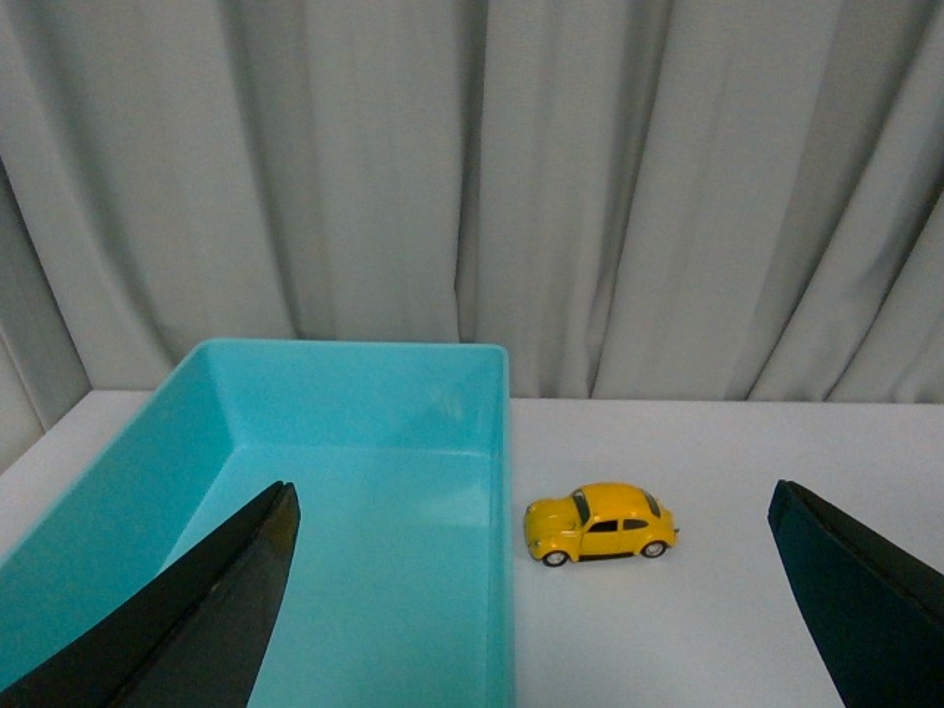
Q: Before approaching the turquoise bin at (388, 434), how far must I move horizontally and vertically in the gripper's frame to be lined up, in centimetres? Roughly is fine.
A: 8 centimetres to the left, then 23 centimetres down
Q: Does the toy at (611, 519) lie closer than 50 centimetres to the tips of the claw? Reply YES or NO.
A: YES
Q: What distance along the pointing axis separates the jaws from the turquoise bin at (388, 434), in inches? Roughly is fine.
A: 13 inches
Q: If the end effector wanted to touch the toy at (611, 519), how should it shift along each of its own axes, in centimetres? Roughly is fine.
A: 8 centimetres to the right, then 21 centimetres down, then 21 centimetres forward
